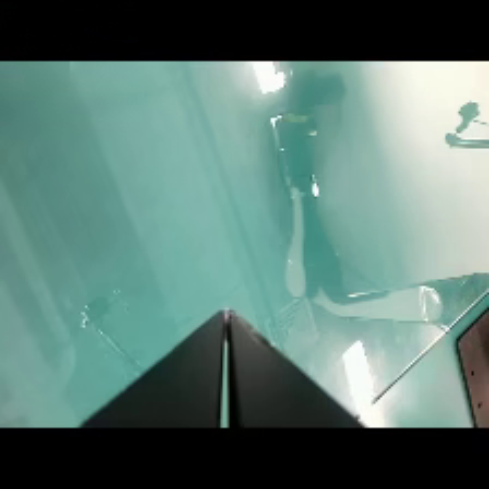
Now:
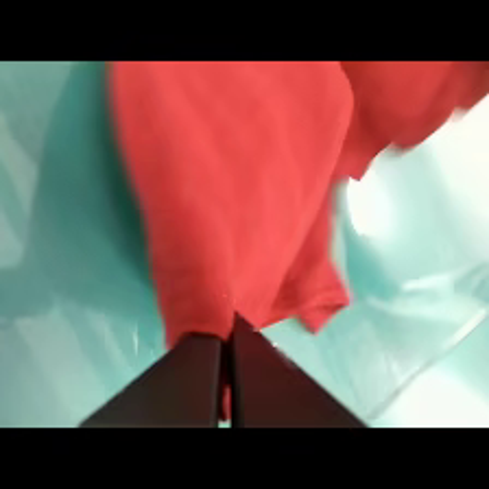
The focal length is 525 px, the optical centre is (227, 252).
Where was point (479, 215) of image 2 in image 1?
[453, 241]
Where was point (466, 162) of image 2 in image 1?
[447, 189]
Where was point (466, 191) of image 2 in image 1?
[444, 217]
